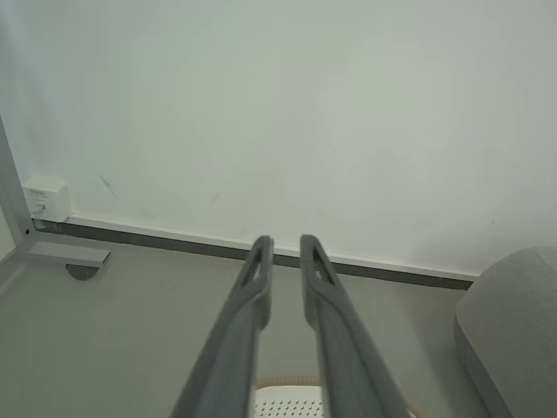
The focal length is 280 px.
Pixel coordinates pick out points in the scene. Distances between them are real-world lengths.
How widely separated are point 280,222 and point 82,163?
0.50 meters

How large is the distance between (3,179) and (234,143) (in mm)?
448

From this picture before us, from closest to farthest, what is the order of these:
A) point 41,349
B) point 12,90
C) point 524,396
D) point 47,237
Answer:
point 524,396
point 41,349
point 12,90
point 47,237

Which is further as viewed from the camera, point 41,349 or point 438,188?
point 438,188

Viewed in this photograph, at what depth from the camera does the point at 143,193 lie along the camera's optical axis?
2.310ft

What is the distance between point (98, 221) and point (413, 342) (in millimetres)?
862

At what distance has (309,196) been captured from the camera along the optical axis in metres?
0.71

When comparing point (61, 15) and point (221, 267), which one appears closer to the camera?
point (61, 15)

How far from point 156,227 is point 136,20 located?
0.47 metres

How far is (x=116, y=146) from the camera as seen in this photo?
64.5 cm

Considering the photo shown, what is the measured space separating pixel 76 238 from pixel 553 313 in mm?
1039

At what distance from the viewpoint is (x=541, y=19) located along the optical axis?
1.713 ft

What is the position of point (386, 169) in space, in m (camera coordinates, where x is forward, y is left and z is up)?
(0.681, -0.260, 0.095)

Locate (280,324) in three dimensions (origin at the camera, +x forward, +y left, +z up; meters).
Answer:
(0.652, -0.006, -0.271)

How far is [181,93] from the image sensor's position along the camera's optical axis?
1.943 ft

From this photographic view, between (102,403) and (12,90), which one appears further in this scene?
(12,90)

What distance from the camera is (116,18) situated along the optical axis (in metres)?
0.52

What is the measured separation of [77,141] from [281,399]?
67.8 centimetres

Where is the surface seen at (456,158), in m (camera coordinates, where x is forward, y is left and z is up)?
(0.667, -0.425, 0.120)

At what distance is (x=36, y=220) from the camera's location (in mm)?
699

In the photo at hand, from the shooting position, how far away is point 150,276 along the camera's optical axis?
0.70 metres

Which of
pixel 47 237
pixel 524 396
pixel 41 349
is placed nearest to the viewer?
pixel 524 396

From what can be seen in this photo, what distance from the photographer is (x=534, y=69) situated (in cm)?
56.8
